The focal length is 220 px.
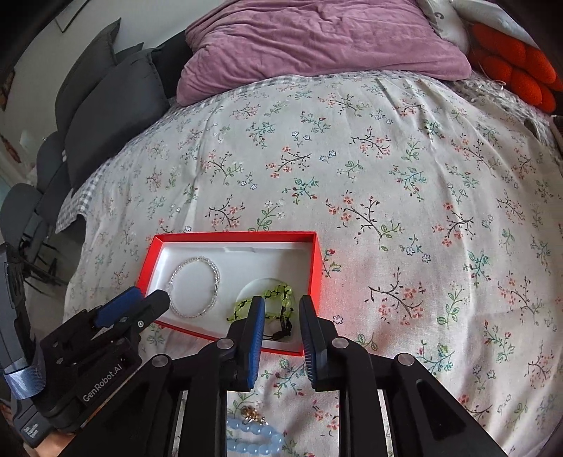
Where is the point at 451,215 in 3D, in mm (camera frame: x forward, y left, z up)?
(180, -182, 35)

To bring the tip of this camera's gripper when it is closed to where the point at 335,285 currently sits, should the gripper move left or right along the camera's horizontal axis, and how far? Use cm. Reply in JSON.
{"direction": "right", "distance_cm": 4.8}

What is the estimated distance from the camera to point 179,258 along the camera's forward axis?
8.37 inches

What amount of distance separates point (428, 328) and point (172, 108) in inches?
32.91

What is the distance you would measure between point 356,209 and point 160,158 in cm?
37.1

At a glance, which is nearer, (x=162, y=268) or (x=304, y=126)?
(x=162, y=268)

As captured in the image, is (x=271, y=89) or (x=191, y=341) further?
(x=271, y=89)

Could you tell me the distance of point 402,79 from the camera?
0.271m

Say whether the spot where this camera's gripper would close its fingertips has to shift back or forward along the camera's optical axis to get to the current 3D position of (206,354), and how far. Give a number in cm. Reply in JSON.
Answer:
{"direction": "back", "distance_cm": 5.8}

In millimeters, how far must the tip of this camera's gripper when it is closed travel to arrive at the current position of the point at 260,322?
34

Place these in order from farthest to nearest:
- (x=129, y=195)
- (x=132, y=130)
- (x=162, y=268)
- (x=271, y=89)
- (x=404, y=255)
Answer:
(x=132, y=130)
(x=129, y=195)
(x=271, y=89)
(x=162, y=268)
(x=404, y=255)

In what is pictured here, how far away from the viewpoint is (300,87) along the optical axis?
0.319 m

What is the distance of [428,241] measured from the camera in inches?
7.09

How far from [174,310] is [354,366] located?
0.588ft

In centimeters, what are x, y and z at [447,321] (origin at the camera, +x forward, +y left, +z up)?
(14.2, -14.5, -6.5)

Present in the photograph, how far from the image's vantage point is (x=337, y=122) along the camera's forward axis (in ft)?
0.862

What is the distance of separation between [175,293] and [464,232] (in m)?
0.307

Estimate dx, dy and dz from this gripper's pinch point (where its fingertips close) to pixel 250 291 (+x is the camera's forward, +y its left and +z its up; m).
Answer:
(0.050, 0.028, 0.000)

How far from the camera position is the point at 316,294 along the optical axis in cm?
17.0

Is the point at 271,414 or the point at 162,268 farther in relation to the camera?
the point at 162,268

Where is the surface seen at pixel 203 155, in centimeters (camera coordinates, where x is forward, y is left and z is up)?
(30.9, 12.5, 14.7)

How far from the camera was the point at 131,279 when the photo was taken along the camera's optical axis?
263 millimetres

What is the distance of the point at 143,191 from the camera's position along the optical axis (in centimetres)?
36.3

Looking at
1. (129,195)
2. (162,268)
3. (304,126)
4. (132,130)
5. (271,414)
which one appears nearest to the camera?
(271,414)

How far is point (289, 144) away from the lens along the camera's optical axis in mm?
274

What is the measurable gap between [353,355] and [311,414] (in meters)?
0.124

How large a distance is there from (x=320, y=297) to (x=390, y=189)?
0.459 ft
